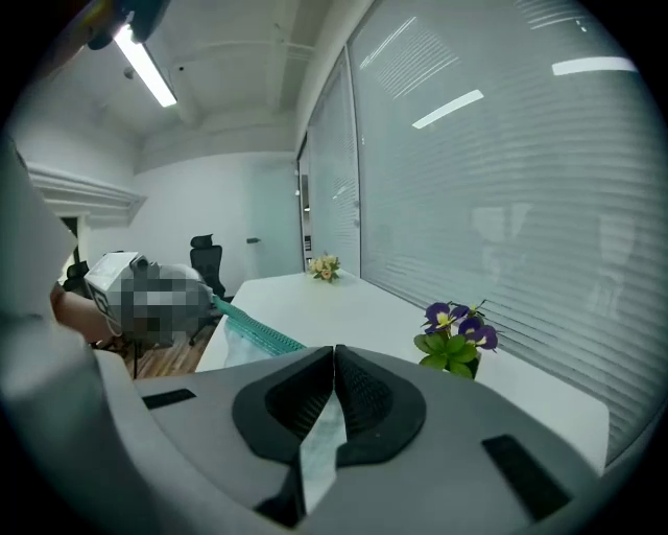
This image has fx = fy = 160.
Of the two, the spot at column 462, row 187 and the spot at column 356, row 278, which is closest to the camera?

The spot at column 462, row 187.

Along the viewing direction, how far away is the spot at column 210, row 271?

1.59 m.

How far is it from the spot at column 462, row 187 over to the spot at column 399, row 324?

0.38 m.

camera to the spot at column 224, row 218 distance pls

2.05 m.

